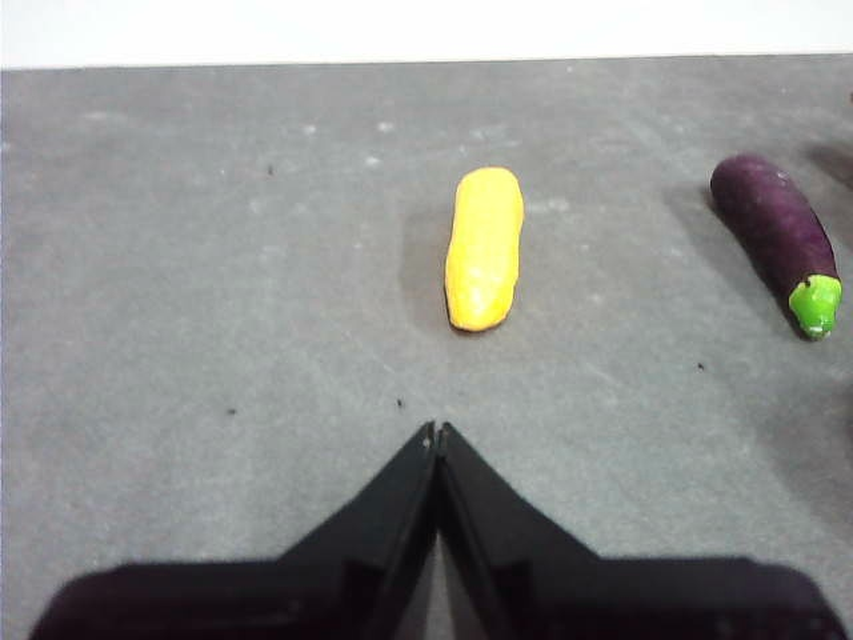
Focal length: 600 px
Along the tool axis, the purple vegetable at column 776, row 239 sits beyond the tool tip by 22.2 cm.
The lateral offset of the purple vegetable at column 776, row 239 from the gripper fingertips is 19.1 cm to the right.
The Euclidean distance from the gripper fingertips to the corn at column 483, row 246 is 19.0 cm.
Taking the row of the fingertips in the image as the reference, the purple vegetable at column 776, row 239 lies above it.
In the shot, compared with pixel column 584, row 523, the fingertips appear higher.
